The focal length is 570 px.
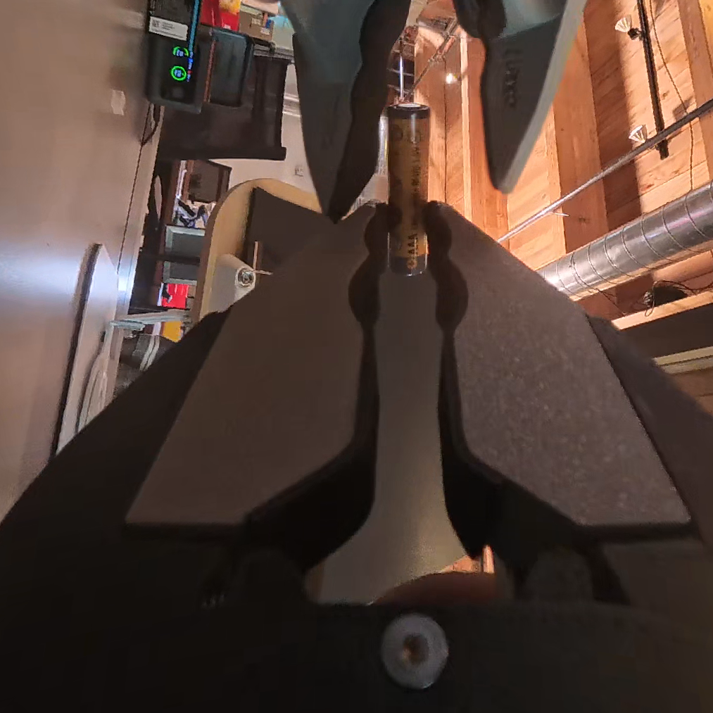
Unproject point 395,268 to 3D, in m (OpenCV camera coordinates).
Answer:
(0.011, -0.024, 0.146)

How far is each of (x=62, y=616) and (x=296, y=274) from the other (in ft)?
0.200

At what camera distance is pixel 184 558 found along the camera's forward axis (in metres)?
0.067

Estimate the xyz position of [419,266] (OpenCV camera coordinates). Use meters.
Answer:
(0.017, -0.024, 0.144)

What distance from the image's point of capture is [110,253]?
466mm

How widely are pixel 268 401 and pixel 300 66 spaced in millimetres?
100

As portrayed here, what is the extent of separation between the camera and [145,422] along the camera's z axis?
0.267 ft

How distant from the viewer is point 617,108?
3653 mm

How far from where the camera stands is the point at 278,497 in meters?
0.071

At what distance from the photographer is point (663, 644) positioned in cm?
5.3

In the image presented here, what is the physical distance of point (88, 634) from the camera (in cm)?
6.2

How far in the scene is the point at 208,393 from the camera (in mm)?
84

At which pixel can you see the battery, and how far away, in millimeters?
[408,186], 132 millimeters
